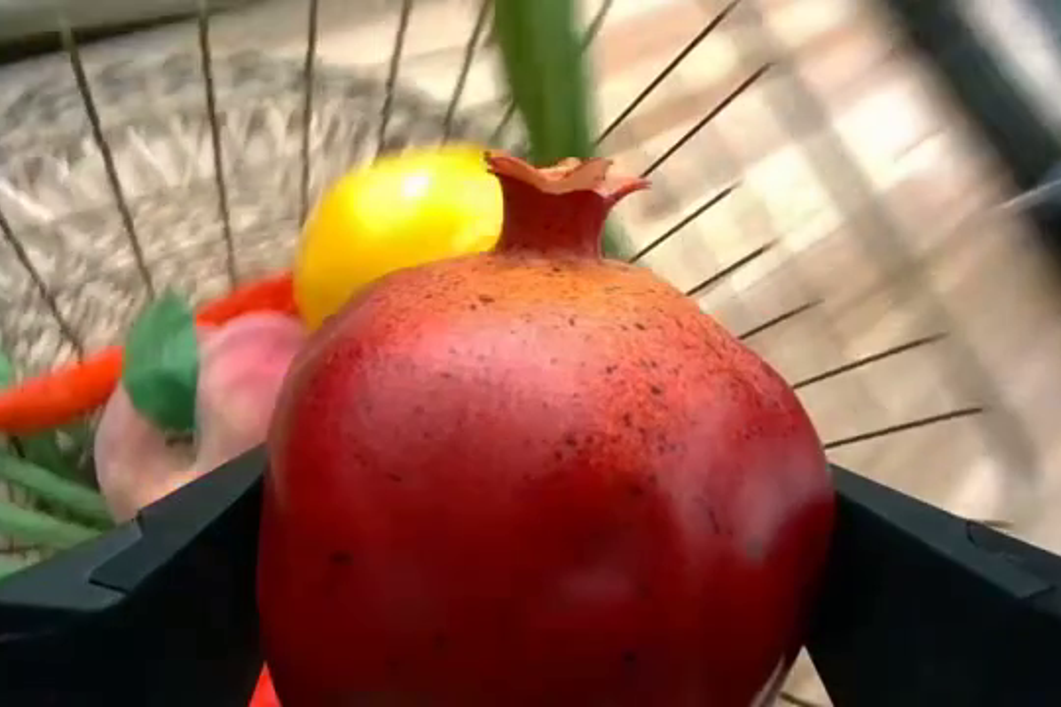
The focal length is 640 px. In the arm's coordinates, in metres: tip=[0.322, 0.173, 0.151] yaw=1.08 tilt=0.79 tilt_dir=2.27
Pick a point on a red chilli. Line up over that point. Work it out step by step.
Red chilli: at (57, 389)
Going straight down, the gripper lands at: (542, 469)
Error right in the image ≈ -0.108 m
Error up in the image ≈ 0.042 m
Image right, in the arm's axes = (cos(yaw), sin(yaw)) = (cos(1.08), sin(1.08)) = (0.471, 0.882)
Image up, in the arm's axes = (-sin(yaw), cos(yaw)) = (-0.882, 0.471)
Move = error right × image right + error up × image up = -0.108 × (0.471, 0.882) + 0.042 × (-0.882, 0.471) = (-0.088, -0.075) m
Target = tip + move = (0.322, 0.173) + (-0.088, -0.075) = (0.234, 0.098) m
Length of the move = √((-0.088)² + (-0.075)²) = 0.116 m
Lined up to begin with (within 0.02 m)? 0.116 ≥ 0.02, so no
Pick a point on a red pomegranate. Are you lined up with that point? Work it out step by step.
Red pomegranate: at (537, 452)
Going straight down, the gripper lands at: (542, 469)
Error right in the image ≈ -0.019 m
Error up in the image ≈ -0.008 m (measured parallel to the ground, though from here the point appears above the landing spot)
Image right, in the arm's axes = (cos(yaw), sin(yaw)) = (cos(1.08), sin(1.08)) = (0.471, 0.882)
Image up, in the arm's axes = (-sin(yaw), cos(yaw)) = (-0.882, 0.471)
Move = error right × image right + error up × image up = -0.019 × (0.471, 0.882) + (-0.008) × (-0.882, 0.471) = (-0.002, -0.021) m
Target = tip + move = (0.322, 0.173) + (-0.002, -0.021) = (0.320, 0.152) m
Length of the move = √((-0.002)² + (-0.021)²) = 0.021 m
Lined up (within 0.02 m)? 0.021 ≥ 0.02, so no
